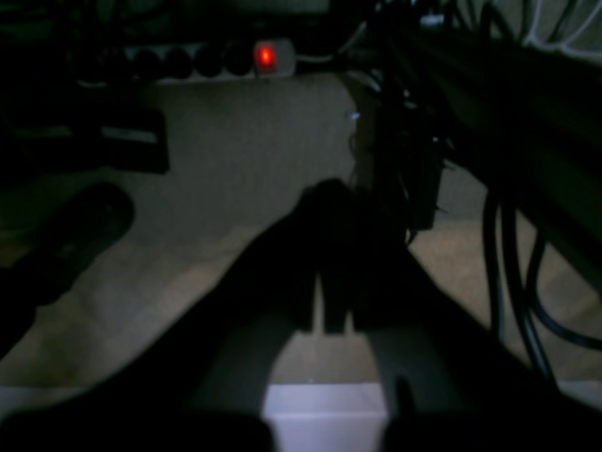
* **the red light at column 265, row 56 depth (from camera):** 43 centimetres
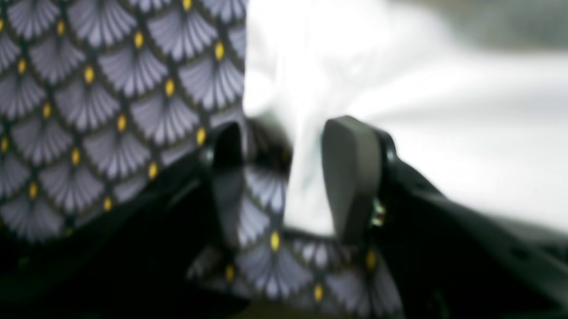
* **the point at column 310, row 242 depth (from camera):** 12 centimetres
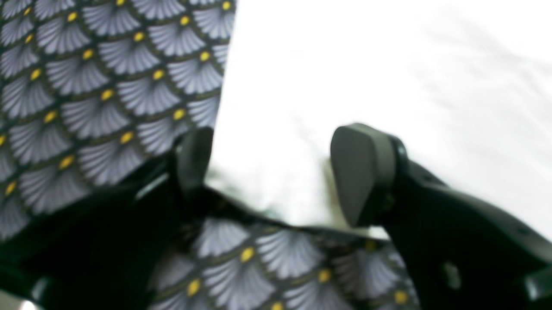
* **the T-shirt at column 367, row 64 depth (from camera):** 15 centimetres
